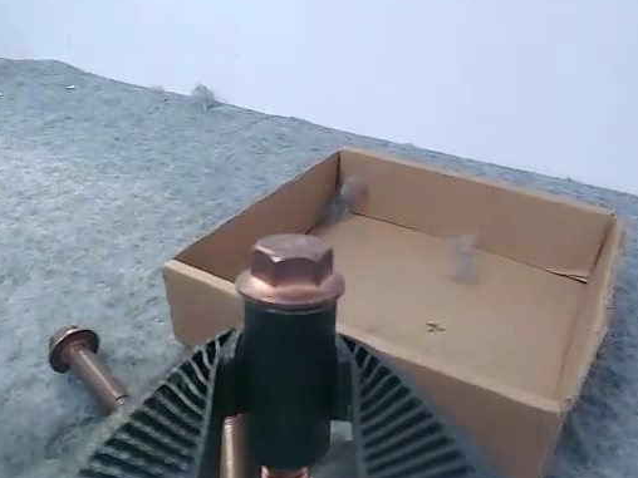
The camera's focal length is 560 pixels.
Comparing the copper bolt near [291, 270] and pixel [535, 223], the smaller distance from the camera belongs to the copper bolt near [291, 270].
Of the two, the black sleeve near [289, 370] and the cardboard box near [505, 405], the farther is the cardboard box.
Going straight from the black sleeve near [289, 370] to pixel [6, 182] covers 14 inches.
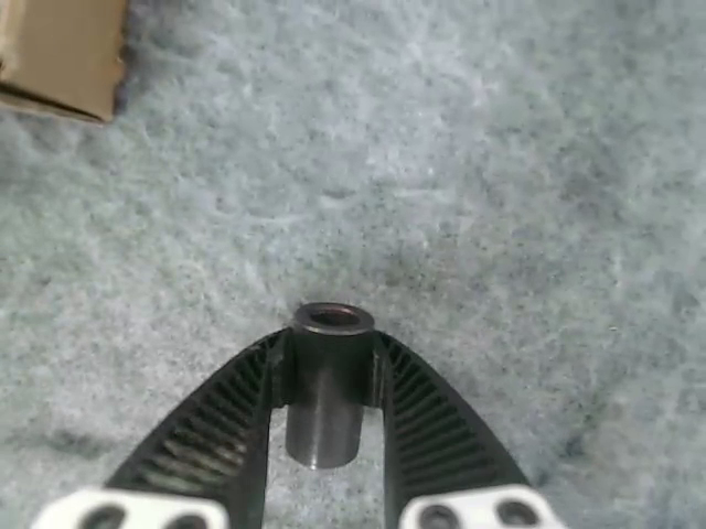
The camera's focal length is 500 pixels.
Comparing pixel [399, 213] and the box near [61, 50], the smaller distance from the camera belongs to the box near [61, 50].
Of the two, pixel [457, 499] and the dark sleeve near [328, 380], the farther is the dark sleeve near [328, 380].
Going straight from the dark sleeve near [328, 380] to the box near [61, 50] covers 3 inches.
